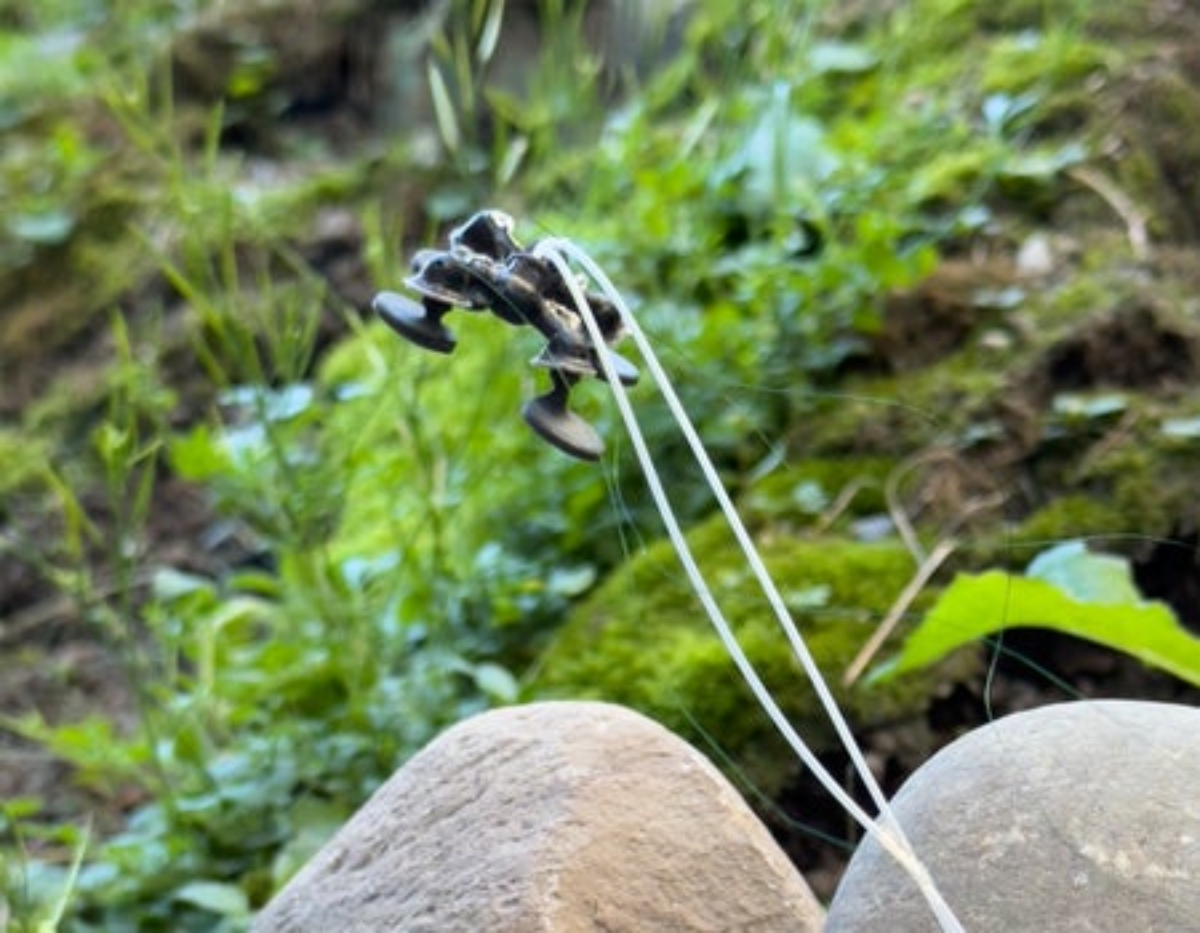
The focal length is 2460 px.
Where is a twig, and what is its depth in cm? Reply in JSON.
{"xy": [900, 609], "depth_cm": 43.0}
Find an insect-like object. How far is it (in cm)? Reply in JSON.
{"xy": [513, 302], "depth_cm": 31.9}
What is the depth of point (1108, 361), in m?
0.484
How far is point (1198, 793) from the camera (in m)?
0.301
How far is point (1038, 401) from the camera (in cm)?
48.2
